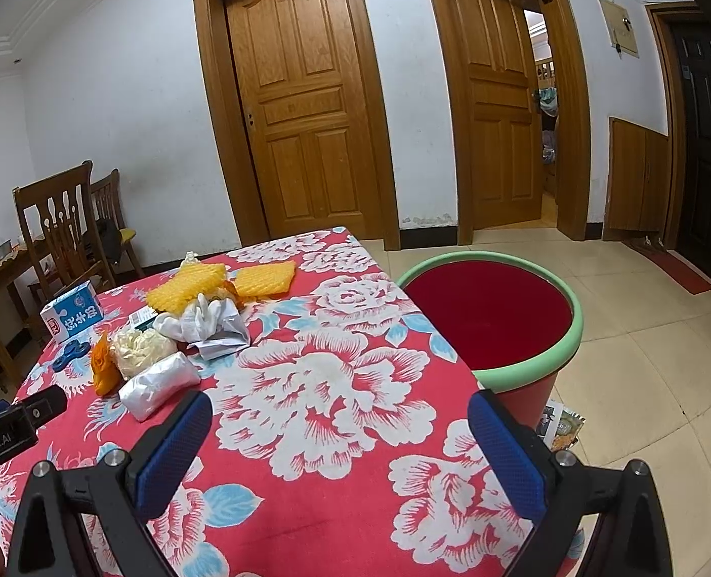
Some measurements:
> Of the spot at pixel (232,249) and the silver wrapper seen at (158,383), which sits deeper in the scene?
The spot at pixel (232,249).
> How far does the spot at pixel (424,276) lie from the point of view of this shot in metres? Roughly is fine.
0.4 m.
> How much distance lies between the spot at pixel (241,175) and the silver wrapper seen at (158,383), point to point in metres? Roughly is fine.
1.8 m.
